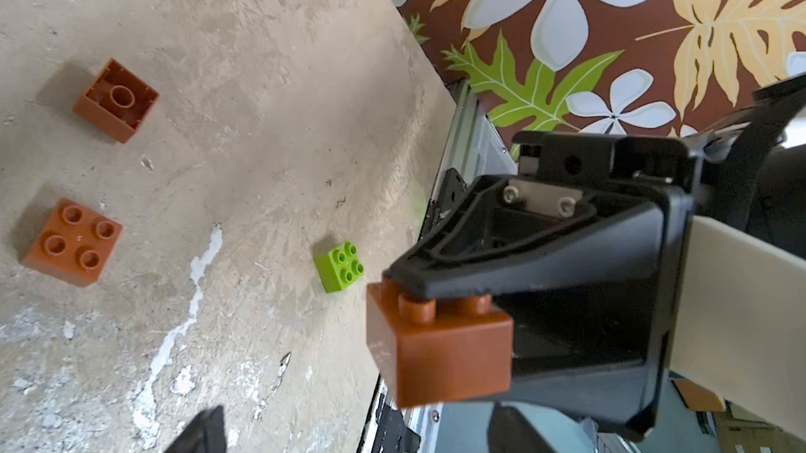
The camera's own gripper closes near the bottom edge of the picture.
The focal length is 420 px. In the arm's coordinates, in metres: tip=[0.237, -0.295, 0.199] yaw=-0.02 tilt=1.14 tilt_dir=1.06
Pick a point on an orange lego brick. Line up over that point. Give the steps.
Orange lego brick: at (72, 248)
Spot straight below the gripper: (101, 424)
Error right in the picture ≈ -0.038 m
Error up in the picture ≈ 0.074 m
Picture right, in the arm's axes = (cos(yaw), sin(yaw)) = (cos(-0.02), sin(-0.02)) = (1.000, -0.020)
Picture up, in the arm's axes = (-sin(yaw), cos(yaw)) = (0.020, 1.000)
Move = error right × picture right + error up × picture up = -0.038 × (1.000, -0.020) + 0.074 × (0.020, 1.000) = (-0.037, 0.075) m
New position = tip + move = (0.237, -0.295) + (-0.037, 0.075) = (0.200, -0.220) m
Distance to move = √((-0.037)² + 0.075²) = 0.084 m
Lined up to begin with (within 0.02 m)? 0.084 ≥ 0.02, so no
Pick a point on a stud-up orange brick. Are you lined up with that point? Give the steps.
Stud-up orange brick: at (439, 346)
Spot straight below the gripper: (101, 424)
Error right in the picture ≈ 0.014 m
Error up in the picture ≈ 0.017 m
Picture right, in the arm's axes = (cos(yaw), sin(yaw)) = (cos(-0.02), sin(-0.02)) = (1.000, -0.020)
Picture up, in the arm's axes = (-sin(yaw), cos(yaw)) = (0.020, 1.000)
Move = error right × picture right + error up × picture up = 0.014 × (1.000, -0.020) + 0.017 × (0.020, 1.000) = (0.014, 0.017) m
New position = tip + move = (0.237, -0.295) + (0.014, 0.017) = (0.251, -0.278) m
Distance to move = √(0.014² + 0.017²) = 0.022 m
Lined up (within 0.02 m)? 0.022 ≥ 0.02, so no
